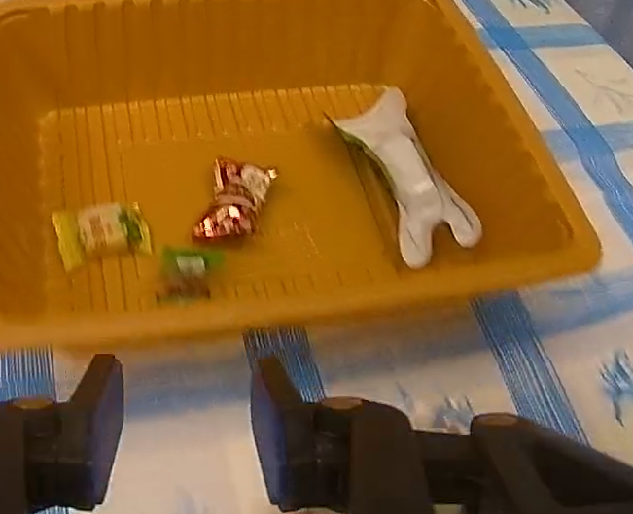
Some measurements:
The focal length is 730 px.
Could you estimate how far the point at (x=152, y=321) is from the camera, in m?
0.256
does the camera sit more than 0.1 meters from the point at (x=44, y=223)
yes
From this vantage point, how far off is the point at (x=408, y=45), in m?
0.426
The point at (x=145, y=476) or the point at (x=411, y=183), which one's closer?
point at (x=145, y=476)
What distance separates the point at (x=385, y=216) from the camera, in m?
0.385
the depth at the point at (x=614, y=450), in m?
0.323
